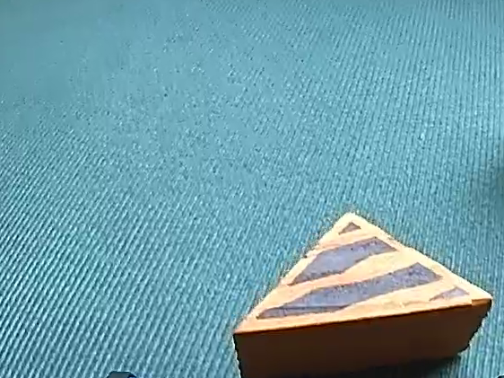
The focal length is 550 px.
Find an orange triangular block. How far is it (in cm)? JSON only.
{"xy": [362, 299], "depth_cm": 12.0}
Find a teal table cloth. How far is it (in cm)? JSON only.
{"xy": [78, 170], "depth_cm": 18.4}
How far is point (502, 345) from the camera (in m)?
0.14
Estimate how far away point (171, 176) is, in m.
0.18
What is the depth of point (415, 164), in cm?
18.6
